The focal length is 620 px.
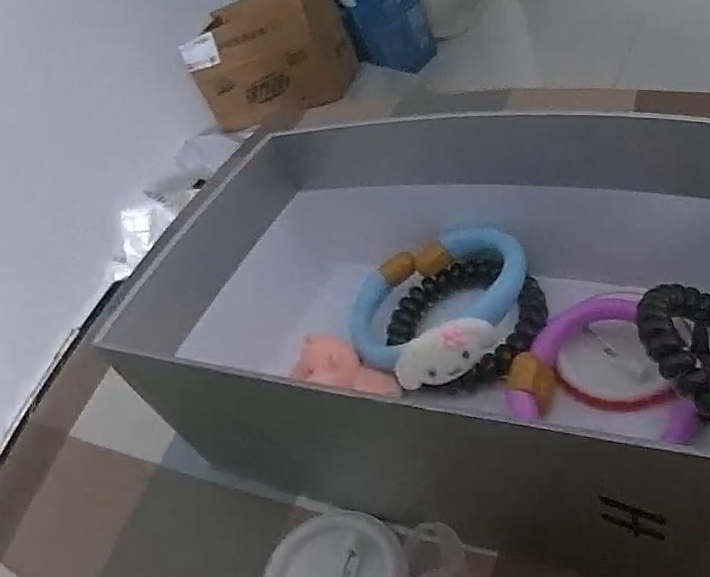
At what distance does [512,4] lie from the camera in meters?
1.58

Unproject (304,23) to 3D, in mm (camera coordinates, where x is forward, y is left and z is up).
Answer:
(1031, 101, 476)

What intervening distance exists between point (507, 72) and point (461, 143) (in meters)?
1.20

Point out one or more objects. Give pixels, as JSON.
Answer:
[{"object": "purple ring", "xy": [566, 340]}, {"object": "blue bracelet", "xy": [496, 259]}]

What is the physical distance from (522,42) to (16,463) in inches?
55.30

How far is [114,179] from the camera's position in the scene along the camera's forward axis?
1.08 m

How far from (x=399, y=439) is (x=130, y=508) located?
0.429ft

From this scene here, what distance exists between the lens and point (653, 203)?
0.515 ft

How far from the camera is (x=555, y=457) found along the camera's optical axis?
92 mm

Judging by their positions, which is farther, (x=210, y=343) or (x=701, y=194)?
(x=210, y=343)

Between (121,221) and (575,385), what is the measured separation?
1073 mm

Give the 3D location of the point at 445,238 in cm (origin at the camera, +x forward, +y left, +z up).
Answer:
(20.1, -2.9, 1.7)

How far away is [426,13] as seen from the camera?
138.2cm

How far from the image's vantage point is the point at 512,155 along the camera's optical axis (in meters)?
0.17

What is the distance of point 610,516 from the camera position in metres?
0.10

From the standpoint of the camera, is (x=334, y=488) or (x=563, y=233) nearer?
(x=334, y=488)

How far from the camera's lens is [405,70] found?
135.1cm

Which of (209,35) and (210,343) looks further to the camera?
(209,35)
